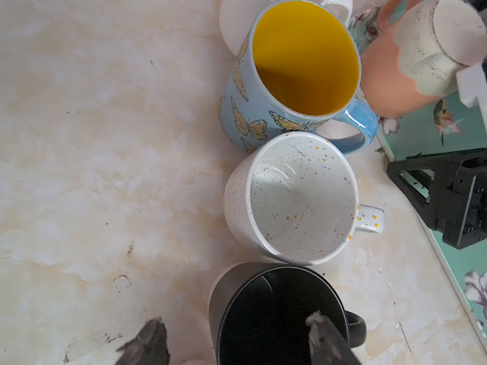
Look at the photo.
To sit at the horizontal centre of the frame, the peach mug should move left.
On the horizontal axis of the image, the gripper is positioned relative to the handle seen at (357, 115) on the left.
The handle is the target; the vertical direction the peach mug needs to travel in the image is down.
